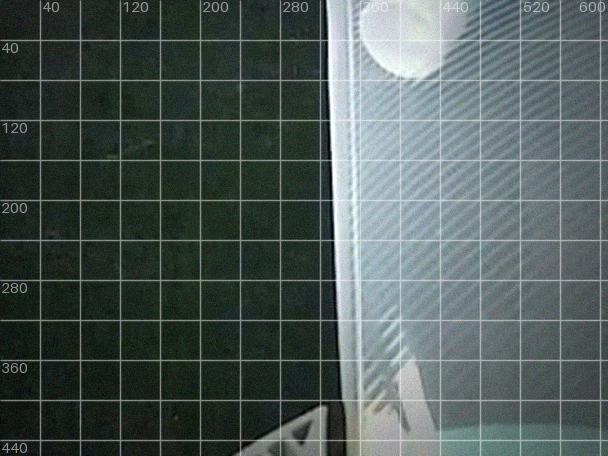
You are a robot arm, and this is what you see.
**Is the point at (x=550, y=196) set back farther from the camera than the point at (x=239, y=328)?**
no

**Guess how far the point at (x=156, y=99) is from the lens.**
approximately 9.5 inches

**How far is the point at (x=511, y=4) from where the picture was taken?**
approximately 8.2 inches

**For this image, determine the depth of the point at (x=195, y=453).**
approximately 9.3 inches

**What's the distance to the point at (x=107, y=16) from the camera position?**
approximately 9.6 inches

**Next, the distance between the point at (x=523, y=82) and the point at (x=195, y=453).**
approximately 5.0 inches

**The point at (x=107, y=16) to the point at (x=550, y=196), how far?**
approximately 5.2 inches

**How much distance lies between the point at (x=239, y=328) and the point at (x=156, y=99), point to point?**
approximately 2.5 inches

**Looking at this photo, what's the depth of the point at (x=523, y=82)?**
approximately 7.7 inches

